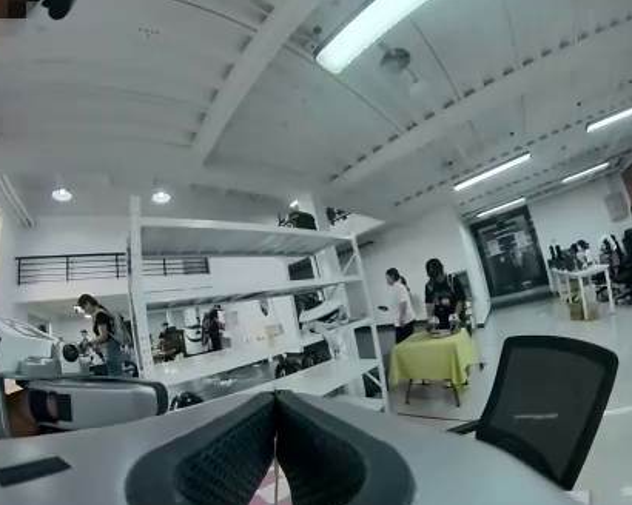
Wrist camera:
Q1. Is the surface at (x=164, y=242) more distant from the camera than 100 cm? Write 1 for yes and 0 for no.
A1. 1

Q2. Which of these two is further from the camera: the surface at (x=193, y=319), the surface at (x=363, y=204)?
A2. It would be the surface at (x=193, y=319).

Q3. Find the real distance, not the image one, between the surface at (x=193, y=319) and the surface at (x=457, y=210).
A3. Approximately 784 cm.

